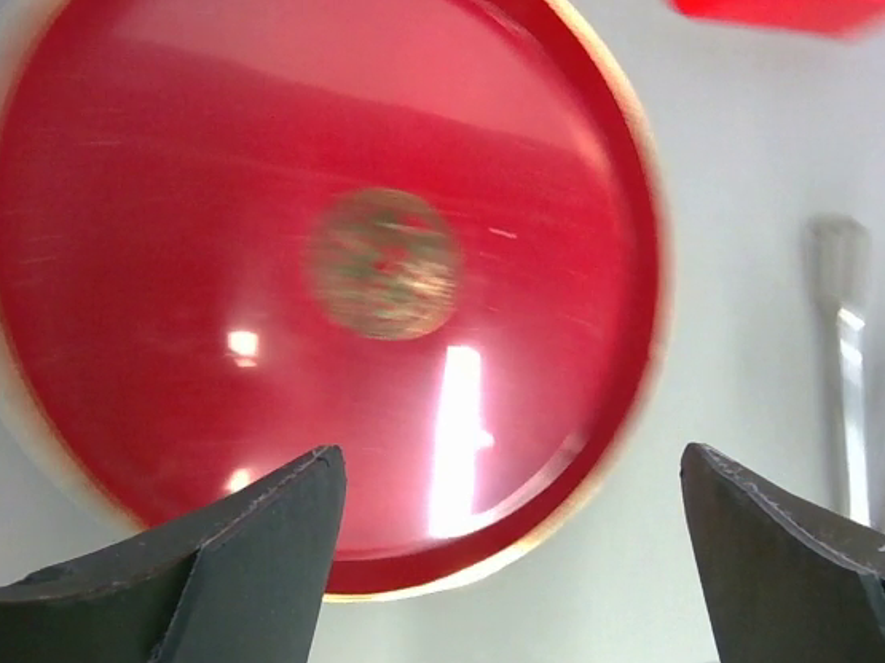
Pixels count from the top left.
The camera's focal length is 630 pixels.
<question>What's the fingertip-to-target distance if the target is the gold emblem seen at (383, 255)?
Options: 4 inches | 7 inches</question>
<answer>7 inches</answer>
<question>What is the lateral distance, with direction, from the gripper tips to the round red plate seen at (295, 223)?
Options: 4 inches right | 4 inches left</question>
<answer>4 inches left</answer>
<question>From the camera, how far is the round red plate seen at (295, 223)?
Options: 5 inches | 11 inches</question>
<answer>11 inches</answer>
